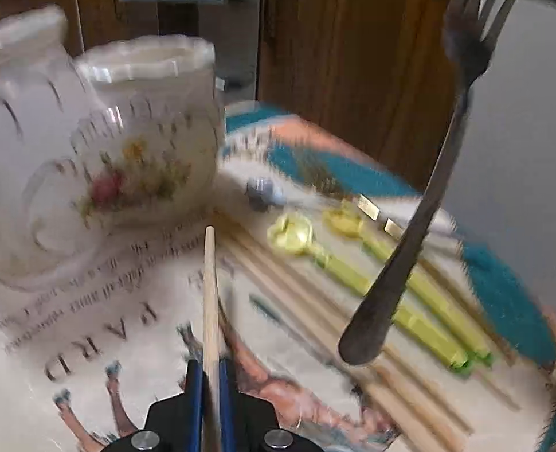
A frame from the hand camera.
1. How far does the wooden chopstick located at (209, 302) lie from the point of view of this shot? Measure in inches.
5.5 inches
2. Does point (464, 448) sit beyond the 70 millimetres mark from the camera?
yes
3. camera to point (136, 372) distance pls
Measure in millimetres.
133 millimetres
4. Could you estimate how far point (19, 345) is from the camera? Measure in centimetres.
12.9 centimetres
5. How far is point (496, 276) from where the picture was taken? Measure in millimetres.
217 millimetres
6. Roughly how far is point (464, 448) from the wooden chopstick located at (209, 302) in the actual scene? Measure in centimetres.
13.9 centimetres
